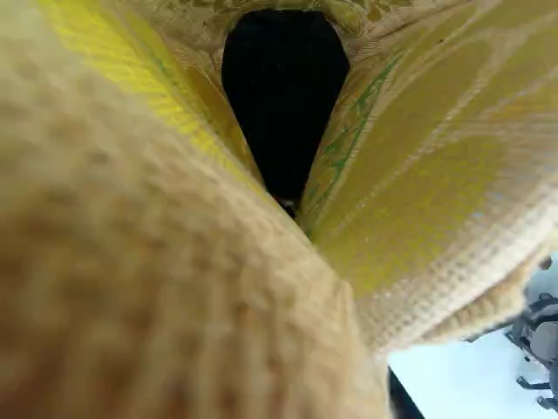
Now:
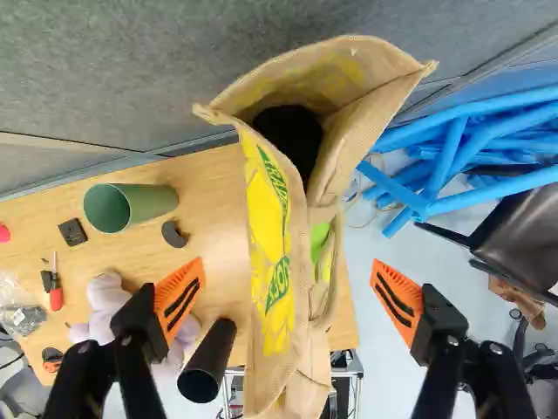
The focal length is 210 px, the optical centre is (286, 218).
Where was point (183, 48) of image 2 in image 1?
out of view
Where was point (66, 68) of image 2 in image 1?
out of view
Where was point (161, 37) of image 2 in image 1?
out of view
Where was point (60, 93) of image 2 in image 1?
out of view
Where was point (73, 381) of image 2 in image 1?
on the gripper
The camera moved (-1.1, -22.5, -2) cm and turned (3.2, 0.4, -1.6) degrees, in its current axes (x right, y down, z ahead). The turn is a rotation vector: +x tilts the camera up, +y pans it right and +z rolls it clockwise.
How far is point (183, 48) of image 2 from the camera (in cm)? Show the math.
In image 1: out of view, so can't triangulate
Depth: about 20.7 cm
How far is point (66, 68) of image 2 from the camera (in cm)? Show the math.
In image 1: out of view, so can't triangulate
Depth: about 19.0 cm
